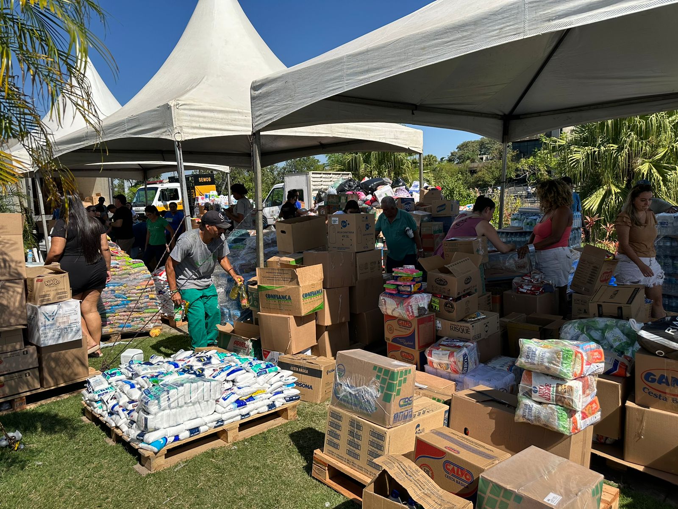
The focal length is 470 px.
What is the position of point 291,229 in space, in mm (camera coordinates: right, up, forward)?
(-518, 272, 5109)

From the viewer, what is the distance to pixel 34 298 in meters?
4.12

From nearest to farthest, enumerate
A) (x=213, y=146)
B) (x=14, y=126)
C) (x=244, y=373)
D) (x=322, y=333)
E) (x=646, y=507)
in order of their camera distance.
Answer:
(x=646, y=507), (x=14, y=126), (x=244, y=373), (x=322, y=333), (x=213, y=146)

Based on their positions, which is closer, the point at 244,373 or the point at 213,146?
the point at 244,373

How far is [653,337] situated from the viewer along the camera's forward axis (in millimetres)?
2713

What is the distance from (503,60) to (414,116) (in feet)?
4.47

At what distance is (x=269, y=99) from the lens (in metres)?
4.55

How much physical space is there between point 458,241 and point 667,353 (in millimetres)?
2287

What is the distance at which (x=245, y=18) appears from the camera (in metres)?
8.84

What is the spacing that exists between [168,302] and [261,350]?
2627 millimetres

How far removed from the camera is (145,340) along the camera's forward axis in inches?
238

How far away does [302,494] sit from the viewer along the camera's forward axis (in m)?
2.84

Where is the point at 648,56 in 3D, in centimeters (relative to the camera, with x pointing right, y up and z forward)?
(311, 199, 469)

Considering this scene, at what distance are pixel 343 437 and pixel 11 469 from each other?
2.30m

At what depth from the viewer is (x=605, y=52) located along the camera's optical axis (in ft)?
15.5

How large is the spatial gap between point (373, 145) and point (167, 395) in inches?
266

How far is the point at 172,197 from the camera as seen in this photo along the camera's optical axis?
71.5ft

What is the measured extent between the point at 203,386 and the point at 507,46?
4242mm

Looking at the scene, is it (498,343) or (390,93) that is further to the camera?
(390,93)

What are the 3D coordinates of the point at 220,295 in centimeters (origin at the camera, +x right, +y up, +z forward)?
(-149, -51, 588)

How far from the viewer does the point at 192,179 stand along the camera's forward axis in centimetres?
2478

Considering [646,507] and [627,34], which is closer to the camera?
[646,507]

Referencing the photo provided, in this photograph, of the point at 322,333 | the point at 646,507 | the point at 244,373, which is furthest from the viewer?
the point at 322,333
